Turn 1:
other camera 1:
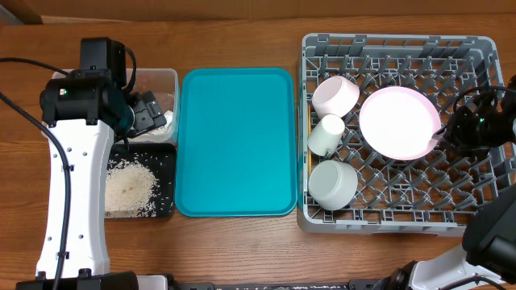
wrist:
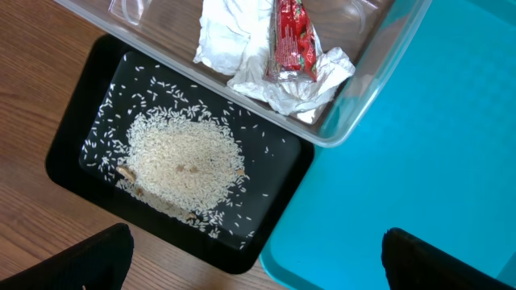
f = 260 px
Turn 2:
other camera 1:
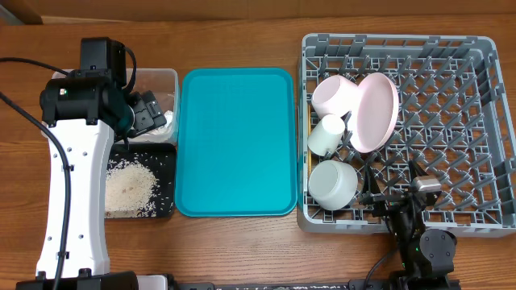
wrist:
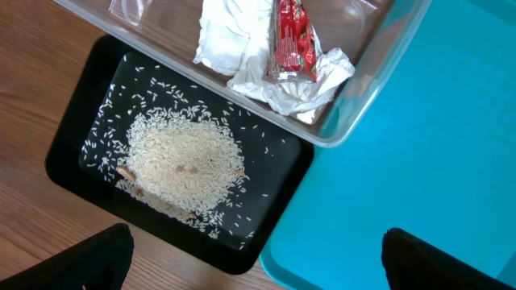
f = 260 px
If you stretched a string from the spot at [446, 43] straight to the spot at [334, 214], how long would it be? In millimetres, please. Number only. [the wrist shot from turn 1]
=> 242
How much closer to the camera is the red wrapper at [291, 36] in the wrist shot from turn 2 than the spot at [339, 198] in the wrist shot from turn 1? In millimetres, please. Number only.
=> 61
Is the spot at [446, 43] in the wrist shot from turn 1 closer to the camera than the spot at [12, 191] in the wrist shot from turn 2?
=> yep
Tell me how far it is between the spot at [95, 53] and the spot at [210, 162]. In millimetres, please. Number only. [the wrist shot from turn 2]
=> 178
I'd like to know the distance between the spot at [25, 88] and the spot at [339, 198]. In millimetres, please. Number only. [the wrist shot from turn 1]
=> 423
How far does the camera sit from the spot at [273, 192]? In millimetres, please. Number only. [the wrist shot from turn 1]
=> 330
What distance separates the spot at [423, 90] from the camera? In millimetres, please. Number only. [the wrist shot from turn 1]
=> 308
